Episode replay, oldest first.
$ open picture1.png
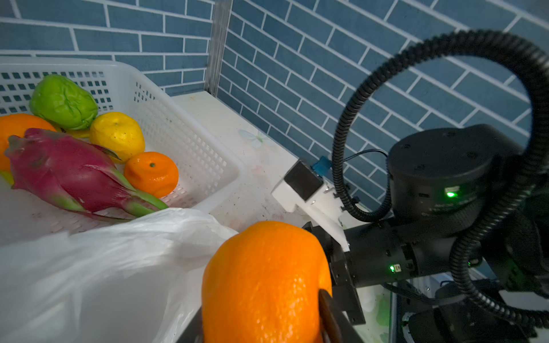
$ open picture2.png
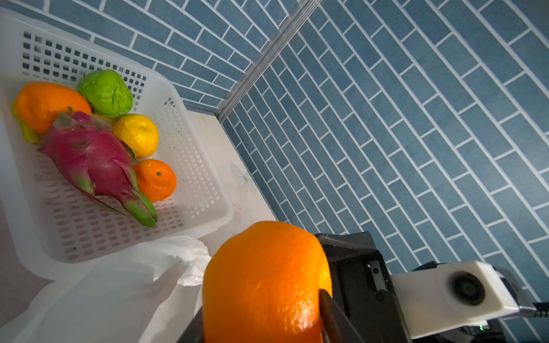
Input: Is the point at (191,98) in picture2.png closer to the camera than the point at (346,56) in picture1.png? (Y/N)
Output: N
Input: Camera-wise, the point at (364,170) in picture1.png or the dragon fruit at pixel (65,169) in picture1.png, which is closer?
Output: the dragon fruit at pixel (65,169) in picture1.png
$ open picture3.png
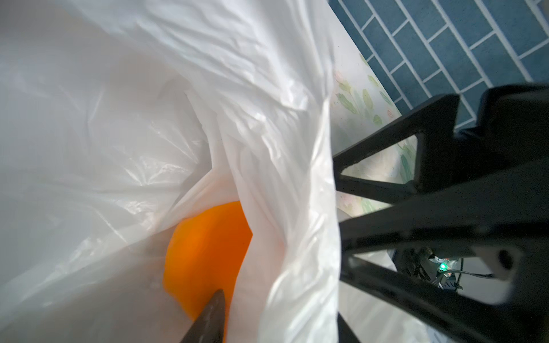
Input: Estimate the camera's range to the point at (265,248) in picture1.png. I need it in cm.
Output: 7.8 centimetres
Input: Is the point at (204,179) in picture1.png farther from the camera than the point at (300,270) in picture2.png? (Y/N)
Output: Y
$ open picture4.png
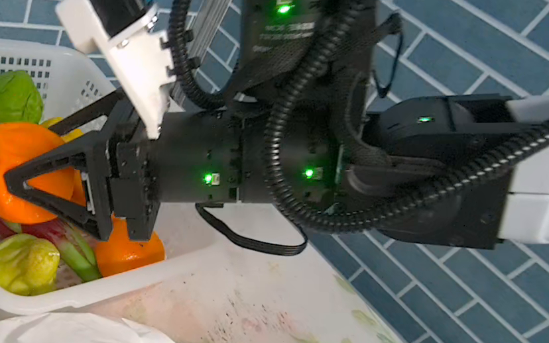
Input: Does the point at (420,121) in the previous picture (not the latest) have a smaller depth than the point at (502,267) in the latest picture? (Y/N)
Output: Y
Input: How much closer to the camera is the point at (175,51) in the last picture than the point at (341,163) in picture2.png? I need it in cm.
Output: 34.8 centimetres
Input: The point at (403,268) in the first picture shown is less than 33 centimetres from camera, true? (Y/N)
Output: Y
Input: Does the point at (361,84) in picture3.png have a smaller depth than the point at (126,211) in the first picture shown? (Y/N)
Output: N
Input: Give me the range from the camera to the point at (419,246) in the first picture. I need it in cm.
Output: 15.2 centimetres
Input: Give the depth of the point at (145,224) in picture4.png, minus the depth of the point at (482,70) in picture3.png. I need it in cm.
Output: -12.1 centimetres
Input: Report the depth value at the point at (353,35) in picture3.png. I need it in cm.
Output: 50.7 centimetres
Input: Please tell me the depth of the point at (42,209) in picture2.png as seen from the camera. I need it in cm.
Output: 25.5 centimetres
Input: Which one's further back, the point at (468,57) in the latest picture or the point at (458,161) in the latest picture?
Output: the point at (468,57) in the latest picture
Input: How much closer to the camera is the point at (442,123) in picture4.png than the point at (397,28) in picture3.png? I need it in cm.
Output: 17.8 centimetres
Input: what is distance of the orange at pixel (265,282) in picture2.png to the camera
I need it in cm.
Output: 7.1 centimetres
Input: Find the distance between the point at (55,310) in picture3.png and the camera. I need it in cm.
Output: 9.6 centimetres
